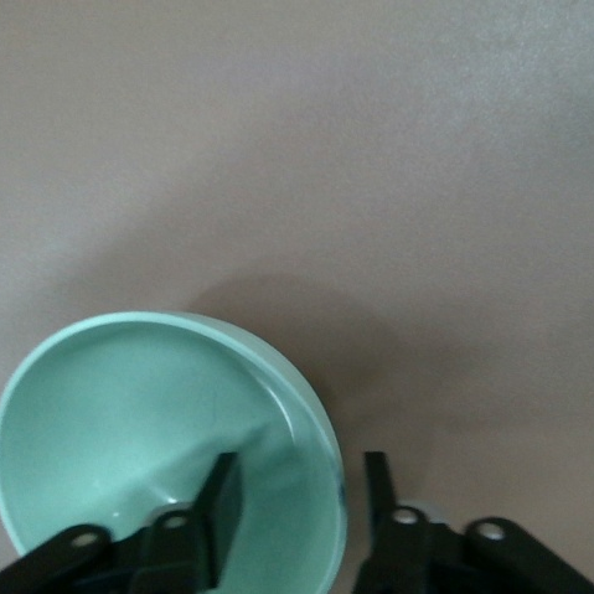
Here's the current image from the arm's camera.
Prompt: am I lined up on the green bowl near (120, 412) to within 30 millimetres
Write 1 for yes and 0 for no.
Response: 0

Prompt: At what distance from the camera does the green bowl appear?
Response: ~183 millimetres

